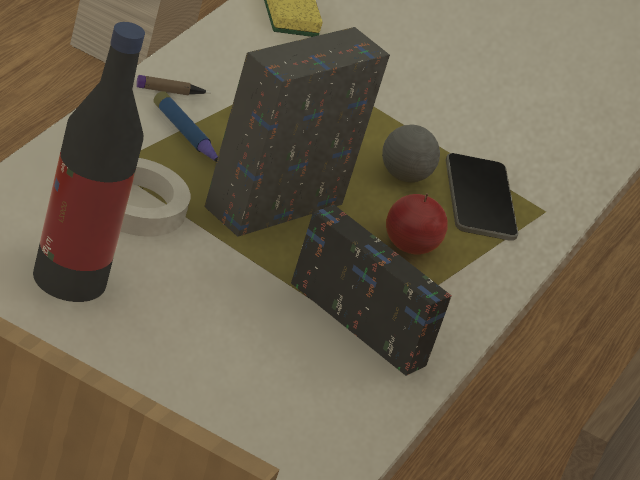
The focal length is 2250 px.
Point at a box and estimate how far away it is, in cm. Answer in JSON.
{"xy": [295, 129], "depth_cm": 239.1}
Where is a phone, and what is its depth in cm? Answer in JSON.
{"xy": [481, 197], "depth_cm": 261.3}
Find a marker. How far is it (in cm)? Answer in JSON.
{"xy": [185, 124], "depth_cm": 256.2}
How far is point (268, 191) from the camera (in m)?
2.426
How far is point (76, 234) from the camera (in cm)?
222.7
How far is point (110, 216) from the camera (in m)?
2.223
